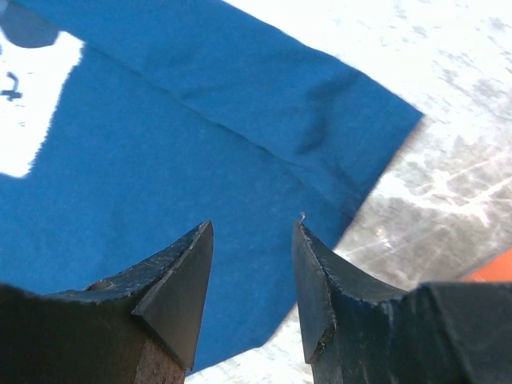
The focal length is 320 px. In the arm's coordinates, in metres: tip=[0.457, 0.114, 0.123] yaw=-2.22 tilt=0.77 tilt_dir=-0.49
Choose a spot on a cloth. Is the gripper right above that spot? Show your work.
Cloth: pixel (194, 115)
Where the gripper would land: (276, 198)
Offset right in the image ≈ -0.067 m
Offset up in the image ≈ 0.065 m
Image right, in the arm's axes = (cos(yaw), sin(yaw)) = (cos(-2.22), sin(-2.22)) = (-0.605, -0.797)
Image up, in the arm's axes = (-sin(yaw), cos(yaw)) = (0.797, -0.605)
Move = offset right · image right + offset up · image up = -0.067 · (-0.605, -0.797) + 0.065 · (0.797, -0.605) = (0.092, 0.014) m
Target = tip + move = (0.457, 0.114) + (0.092, 0.014) = (0.549, 0.128) m
Length of the move = √(0.092² + 0.014²) = 0.093 m
Lined up (within 0.02 m)? 0.093 ≥ 0.02, so no
